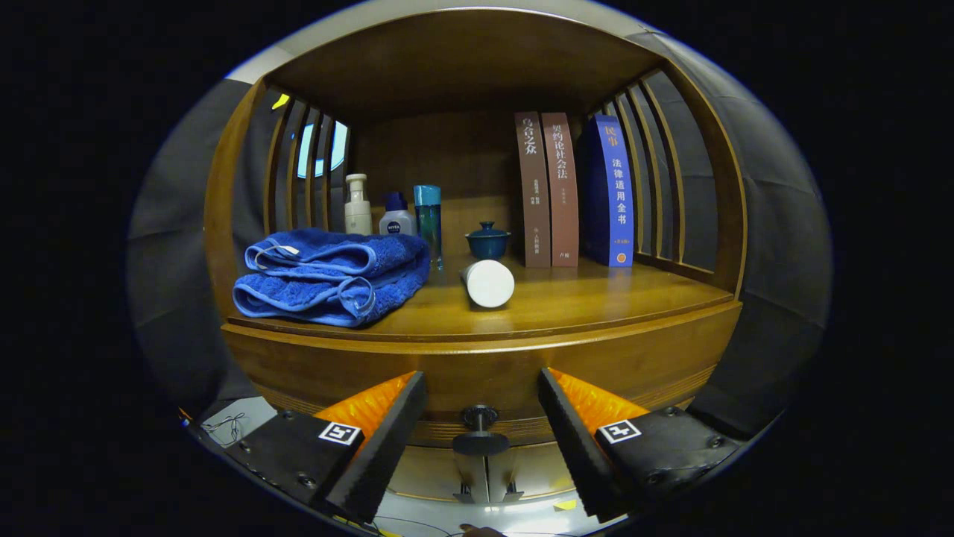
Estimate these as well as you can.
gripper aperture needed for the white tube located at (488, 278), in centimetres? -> 3.5 cm
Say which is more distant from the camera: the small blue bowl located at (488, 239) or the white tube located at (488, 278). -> the small blue bowl
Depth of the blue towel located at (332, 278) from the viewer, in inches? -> 6.2 in
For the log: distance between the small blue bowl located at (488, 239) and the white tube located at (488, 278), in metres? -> 0.187 m
